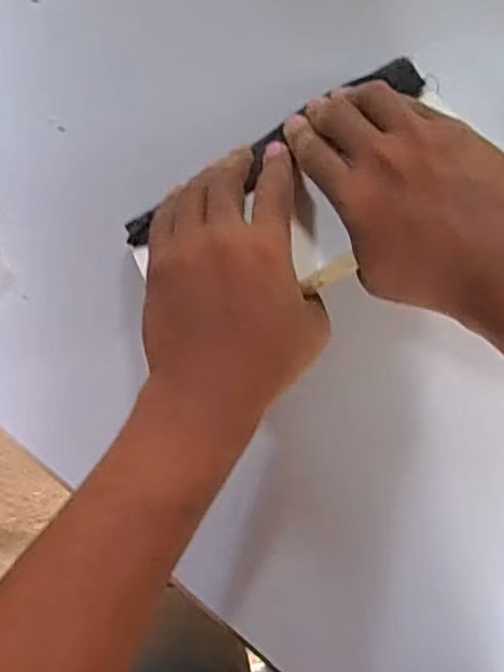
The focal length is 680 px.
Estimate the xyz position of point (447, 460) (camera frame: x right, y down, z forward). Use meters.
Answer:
(0.142, 0.091, 0.488)

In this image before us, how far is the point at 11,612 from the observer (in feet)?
0.992

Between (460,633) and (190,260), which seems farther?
(460,633)

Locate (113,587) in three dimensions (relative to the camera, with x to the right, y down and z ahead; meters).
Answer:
(-0.064, 0.117, 0.309)

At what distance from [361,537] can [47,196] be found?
33.3 centimetres

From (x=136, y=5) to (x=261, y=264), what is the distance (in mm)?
219

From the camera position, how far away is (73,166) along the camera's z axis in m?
0.464

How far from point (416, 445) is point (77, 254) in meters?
0.279

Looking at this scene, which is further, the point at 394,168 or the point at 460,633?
the point at 460,633

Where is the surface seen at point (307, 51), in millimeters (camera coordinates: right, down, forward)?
(38, -195, 471)

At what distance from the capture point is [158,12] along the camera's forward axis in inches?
17.90

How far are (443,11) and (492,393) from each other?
10.24 inches

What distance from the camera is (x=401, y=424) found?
48.6cm

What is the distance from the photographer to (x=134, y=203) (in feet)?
1.581

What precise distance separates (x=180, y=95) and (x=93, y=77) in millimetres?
59

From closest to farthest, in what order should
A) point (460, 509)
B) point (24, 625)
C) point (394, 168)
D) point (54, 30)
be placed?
1. point (24, 625)
2. point (394, 168)
3. point (54, 30)
4. point (460, 509)

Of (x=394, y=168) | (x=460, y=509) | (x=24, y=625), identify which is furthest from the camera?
(x=460, y=509)

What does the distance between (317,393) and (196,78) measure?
0.768 feet

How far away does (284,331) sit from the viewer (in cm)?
35.7

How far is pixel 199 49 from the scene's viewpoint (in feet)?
1.527

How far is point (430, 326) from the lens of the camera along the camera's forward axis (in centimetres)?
46.4

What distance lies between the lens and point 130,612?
315 mm

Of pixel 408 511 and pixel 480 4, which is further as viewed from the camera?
pixel 408 511
